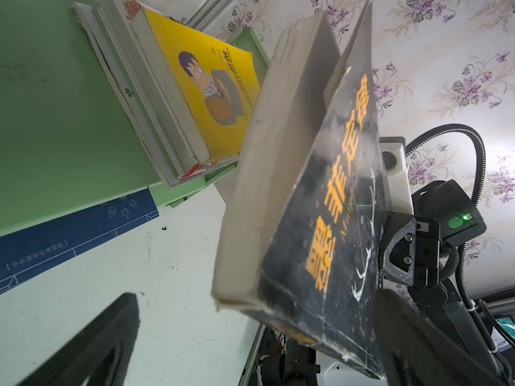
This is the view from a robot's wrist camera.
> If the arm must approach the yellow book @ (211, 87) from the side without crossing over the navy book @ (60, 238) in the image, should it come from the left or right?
right
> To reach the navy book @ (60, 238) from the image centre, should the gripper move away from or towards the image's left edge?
towards
